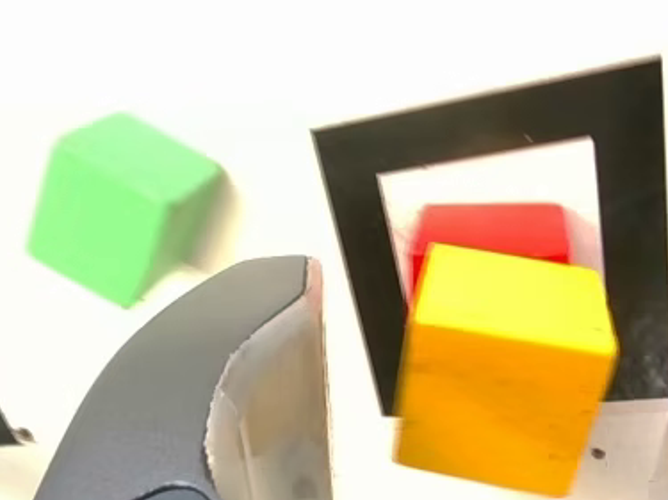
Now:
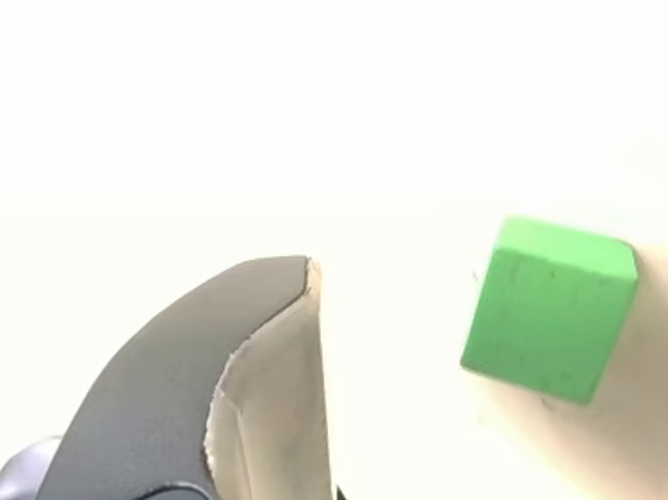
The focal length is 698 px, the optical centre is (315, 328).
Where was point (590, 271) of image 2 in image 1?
[134, 185]
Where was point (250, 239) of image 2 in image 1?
out of view
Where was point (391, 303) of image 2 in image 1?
[16, 172]
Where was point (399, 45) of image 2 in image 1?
out of view
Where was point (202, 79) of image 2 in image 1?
out of view
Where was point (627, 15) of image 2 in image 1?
out of view
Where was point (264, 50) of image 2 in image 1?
out of view
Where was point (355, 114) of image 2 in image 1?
out of view
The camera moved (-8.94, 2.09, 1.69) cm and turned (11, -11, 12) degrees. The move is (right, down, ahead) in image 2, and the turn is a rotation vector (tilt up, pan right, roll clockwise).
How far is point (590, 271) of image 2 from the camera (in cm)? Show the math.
In image 1: (134, 185)
Lens distortion: small
Without the rotation = (134, 185) rotated by (-11, 11, -12) degrees = (262, 348)
Parallax in x = 262 - 590 = -328 px
Pixels from centre = 262 - 315 = -53 px
Depth = (focal length × move right - pixels from centre × move ahead) / parallax = (698 × (-8.94) - (-53) × 1.69) / (-328) = (-6240.12 - (-89.57)) / (-328) = -6150.55 / (-328) = 18.8 cm
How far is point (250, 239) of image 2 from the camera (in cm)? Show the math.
In image 1: out of view, so can't triangulate
Depth by eye ≈ 26.1 cm
